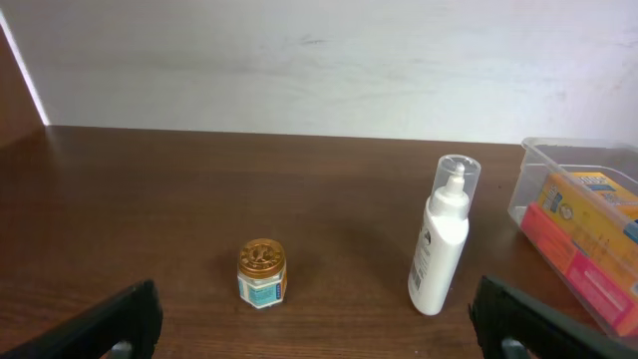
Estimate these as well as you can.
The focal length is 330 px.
1. If a tracker's offset is estimated x minus true x (rightward positive), and it put the estimate on the jar when the truth was the white bottle at (x=444, y=229), is the offset positive or negative?
negative
2. Camera's view: is rightward or leftward the way to push the white bottle at (x=444, y=229) so it ends up touching the jar?
leftward
